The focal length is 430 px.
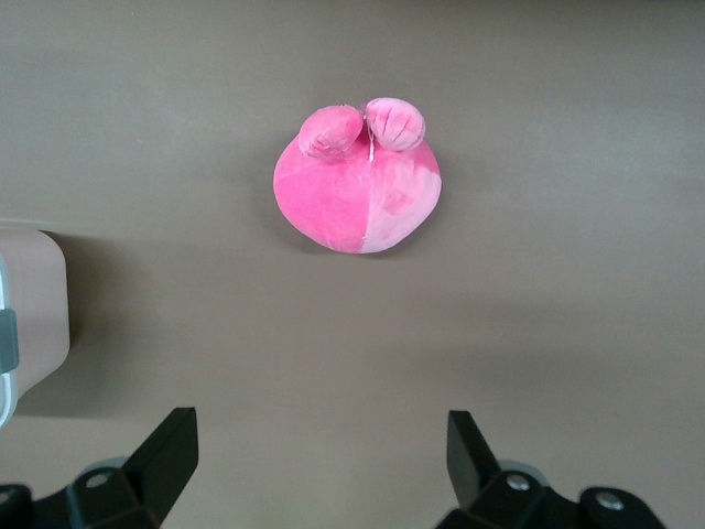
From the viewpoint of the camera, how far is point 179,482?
0.440 feet

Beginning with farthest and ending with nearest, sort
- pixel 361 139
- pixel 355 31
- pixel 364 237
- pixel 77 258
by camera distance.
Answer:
pixel 77 258, pixel 355 31, pixel 364 237, pixel 361 139

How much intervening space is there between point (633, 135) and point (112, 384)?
76.6cm

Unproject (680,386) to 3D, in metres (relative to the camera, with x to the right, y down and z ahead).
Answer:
(0.459, 0.170, 0.597)

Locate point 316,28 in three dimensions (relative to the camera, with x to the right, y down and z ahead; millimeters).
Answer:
(-47, -290, 516)

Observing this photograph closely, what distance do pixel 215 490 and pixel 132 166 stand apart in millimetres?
462

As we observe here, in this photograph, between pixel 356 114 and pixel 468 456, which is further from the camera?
pixel 356 114

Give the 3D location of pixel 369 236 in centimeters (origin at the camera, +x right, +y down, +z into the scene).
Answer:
(1.5, -3.1, 44.4)

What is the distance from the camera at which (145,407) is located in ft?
1.926

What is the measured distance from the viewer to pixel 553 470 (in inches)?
24.12

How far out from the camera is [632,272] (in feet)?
1.870

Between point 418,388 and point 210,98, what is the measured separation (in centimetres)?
46.6

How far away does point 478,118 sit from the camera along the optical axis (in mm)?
536

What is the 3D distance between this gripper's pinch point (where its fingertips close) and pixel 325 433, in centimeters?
46.9

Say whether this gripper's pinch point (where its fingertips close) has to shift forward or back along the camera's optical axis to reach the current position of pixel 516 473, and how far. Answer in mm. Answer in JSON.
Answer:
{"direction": "back", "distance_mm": 56}

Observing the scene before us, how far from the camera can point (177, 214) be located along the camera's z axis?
21.53 inches

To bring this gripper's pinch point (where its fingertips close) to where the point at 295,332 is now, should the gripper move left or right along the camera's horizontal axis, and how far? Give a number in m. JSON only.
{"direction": "left", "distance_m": 0.069}

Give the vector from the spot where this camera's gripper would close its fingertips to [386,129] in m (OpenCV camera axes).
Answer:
(0.037, -0.176, 0.200)

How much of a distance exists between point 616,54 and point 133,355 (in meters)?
0.737

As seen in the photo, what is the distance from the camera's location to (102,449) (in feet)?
1.953

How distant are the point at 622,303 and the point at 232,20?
0.624 m

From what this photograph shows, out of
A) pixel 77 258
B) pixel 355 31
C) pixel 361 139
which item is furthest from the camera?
pixel 77 258

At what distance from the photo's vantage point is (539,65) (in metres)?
0.527

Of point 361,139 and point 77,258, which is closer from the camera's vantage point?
point 361,139

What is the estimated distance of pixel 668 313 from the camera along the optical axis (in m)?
0.580

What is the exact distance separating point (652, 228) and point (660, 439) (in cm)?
30.6

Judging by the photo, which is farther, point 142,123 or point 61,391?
point 61,391
